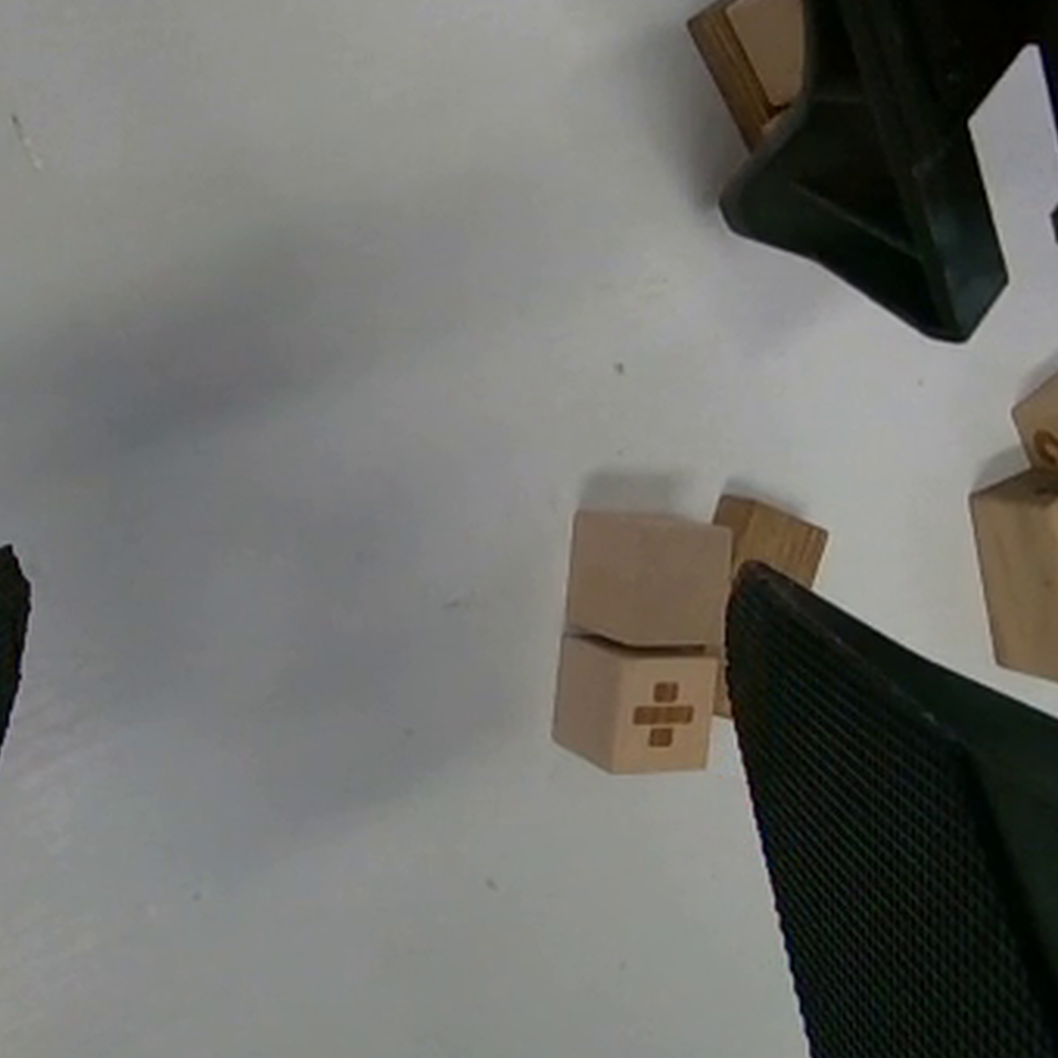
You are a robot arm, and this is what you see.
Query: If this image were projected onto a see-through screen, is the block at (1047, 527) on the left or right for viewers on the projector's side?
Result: right
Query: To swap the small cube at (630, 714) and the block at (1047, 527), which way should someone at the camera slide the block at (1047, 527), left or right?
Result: left
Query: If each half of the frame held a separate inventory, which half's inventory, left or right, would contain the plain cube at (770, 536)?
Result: right
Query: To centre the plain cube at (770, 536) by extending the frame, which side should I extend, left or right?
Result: right
